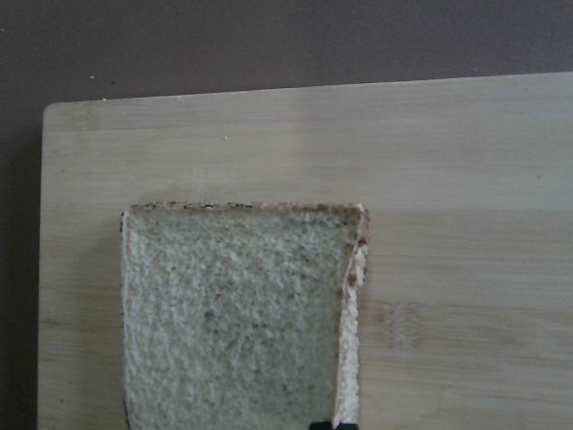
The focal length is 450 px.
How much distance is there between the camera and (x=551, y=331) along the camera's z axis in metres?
0.167

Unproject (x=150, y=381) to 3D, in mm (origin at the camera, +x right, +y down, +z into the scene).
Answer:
(-47, 58, 156)

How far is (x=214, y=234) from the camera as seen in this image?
0.514 feet

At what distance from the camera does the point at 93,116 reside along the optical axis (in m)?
0.212

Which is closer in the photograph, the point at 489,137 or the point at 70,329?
the point at 489,137

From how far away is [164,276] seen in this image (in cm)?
15.8

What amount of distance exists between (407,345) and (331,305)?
0.048 m

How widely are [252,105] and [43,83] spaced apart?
0.120m

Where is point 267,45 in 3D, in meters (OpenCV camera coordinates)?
(-0.009, -0.079, 0.208)

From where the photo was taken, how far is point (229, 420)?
0.151 metres

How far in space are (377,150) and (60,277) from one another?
0.510 feet

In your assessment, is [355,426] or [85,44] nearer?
[355,426]

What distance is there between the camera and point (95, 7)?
229 mm

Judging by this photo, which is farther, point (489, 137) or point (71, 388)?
point (71, 388)

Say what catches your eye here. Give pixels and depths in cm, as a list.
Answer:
- bread (227,308): 15.4 cm

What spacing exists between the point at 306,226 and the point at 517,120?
3.76 inches

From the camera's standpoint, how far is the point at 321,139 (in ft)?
0.621

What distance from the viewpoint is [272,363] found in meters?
0.151
